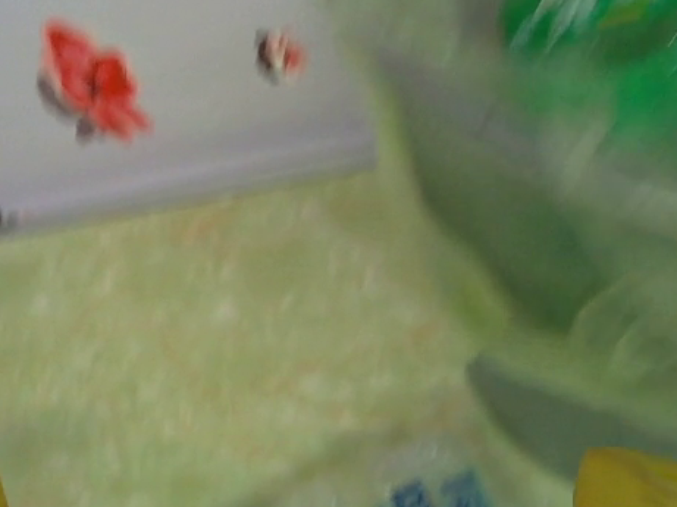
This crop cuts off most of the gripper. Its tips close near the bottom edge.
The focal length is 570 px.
how far away is the bin @ (567, 200) from the camera in this shot
I need it in inches. Tell me briefly.
Answer:
4.2 in from the camera.
Determine if the bin @ (567, 200) is positioned left of the end effector. Write 1 for yes and 0 for no.
Answer:
0
In the wrist cam, what up/down offset separates the end effector's pointing axis from the bin @ (567, 200), in inches? Answer in a sentence.
Answer:
Go 1.5 in up.
